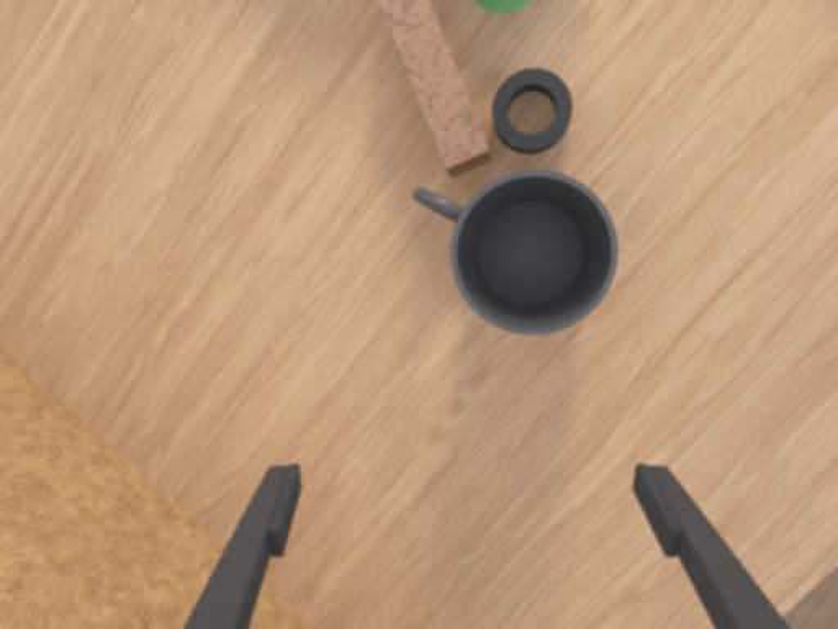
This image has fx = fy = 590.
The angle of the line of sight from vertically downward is 11°.
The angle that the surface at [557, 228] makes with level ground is 0°.
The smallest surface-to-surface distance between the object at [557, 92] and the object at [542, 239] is 2.8 centimeters.
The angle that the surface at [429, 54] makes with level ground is 0°.
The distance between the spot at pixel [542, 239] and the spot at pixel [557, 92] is 9.6 centimeters.
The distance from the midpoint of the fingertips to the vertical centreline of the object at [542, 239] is 5.2 centimeters.
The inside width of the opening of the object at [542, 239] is 8.2 centimeters.
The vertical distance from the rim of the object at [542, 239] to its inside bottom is 9.7 centimeters.
